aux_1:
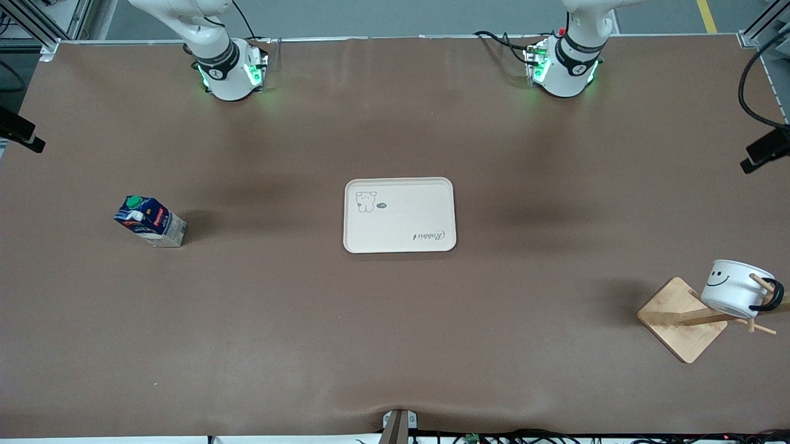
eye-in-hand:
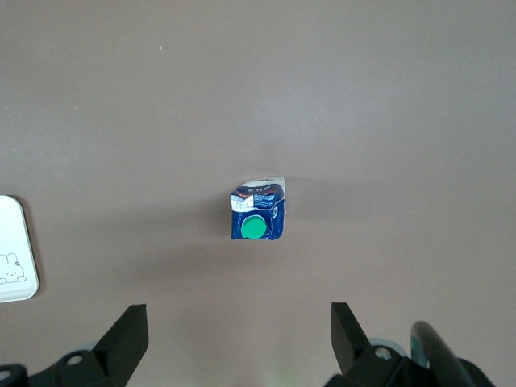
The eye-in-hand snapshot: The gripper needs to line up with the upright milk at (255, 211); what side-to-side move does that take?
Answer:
Right by 0.8 centimeters
